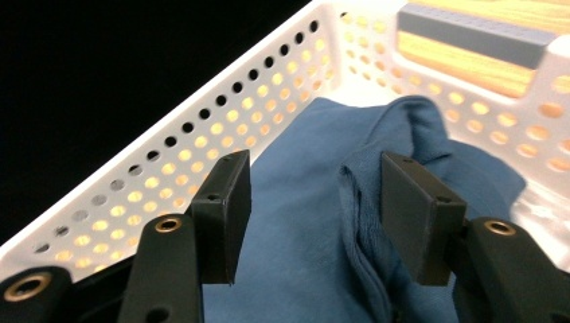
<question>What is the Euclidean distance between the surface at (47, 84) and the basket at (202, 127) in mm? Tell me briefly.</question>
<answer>It's about 853 millimeters.</answer>
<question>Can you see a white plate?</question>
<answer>no</answer>
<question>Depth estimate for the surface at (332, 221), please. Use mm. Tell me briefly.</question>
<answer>Close to 157 millimeters.</answer>
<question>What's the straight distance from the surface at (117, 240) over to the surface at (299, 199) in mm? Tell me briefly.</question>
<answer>About 142 millimeters apart.</answer>
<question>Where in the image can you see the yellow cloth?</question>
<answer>I don't see a yellow cloth.</answer>
